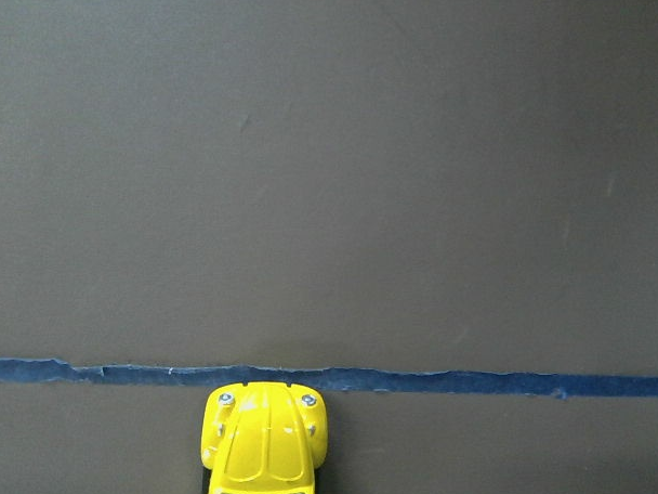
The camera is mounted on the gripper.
**How far is point (523, 391) from me, looking through this camera?**
22.5 cm

**Give me the range from the camera to point (494, 157).**
23.3 cm

**Find the distance between point (80, 116) and the camera.**
20.7 cm

**What's the depth to point (321, 142)?**
22.2 cm

**If I'm looking through this camera, how far away is point (365, 450)?**
21.2 cm

**I want to know how far point (523, 200) is from the camera.**
23.4 cm

**Estimate depth: point (597, 145).**
24.2 cm

